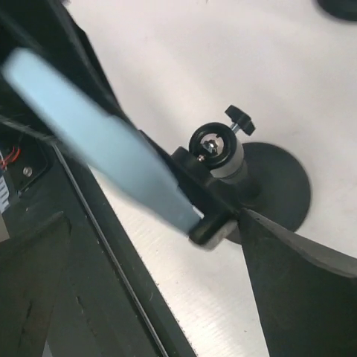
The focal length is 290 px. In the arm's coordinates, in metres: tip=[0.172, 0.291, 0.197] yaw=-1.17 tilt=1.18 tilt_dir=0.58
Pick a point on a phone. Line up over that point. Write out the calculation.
Phone: pixel (97, 145)
Where the gripper would land: (223, 238)
Gap right in the picture ≈ 0.014 m, ignoring height (the point only appears left of the landing spot because of the viewpoint)
Gap up in the picture ≈ 0.010 m
Picture right, in the arm's axes = (cos(yaw), sin(yaw)) = (cos(-1.17), sin(-1.17)) = (0.390, -0.921)
Picture up, in the arm's axes = (-sin(yaw), cos(yaw)) = (0.921, 0.390)
Move = gap right × picture right + gap up × picture up = 0.014 × (0.390, -0.921) + 0.010 × (0.921, 0.390) = (0.015, -0.009) m
Target = tip + move = (0.172, 0.291) + (0.015, -0.009) = (0.187, 0.282) m
Distance to move = √(0.015² + (-0.009)²) = 0.017 m
Lined up already (within 0.02 m)? 0.017 < 0.02, so yes
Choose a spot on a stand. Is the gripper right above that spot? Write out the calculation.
Stand: pixel (215, 149)
Where the gripper would land: (223, 238)
Gap right in the picture ≈ 0.030 m, ignoring height (the point only appears left of the landing spot because of the viewpoint)
Gap up in the picture ≈ 0.040 m
Picture right, in the arm's axes = (cos(yaw), sin(yaw)) = (cos(-1.17), sin(-1.17)) = (0.390, -0.921)
Picture up, in the arm's axes = (-sin(yaw), cos(yaw)) = (0.921, 0.390)
Move = gap right × picture right + gap up × picture up = 0.030 × (0.390, -0.921) + 0.040 × (0.921, 0.390) = (0.049, -0.012) m
Target = tip + move = (0.172, 0.291) + (0.049, -0.012) = (0.221, 0.279) m
Distance to move = √(0.049² + (-0.012)²) = 0.050 m
Lined up (within 0.02 m)? 0.050 ≥ 0.02, so no
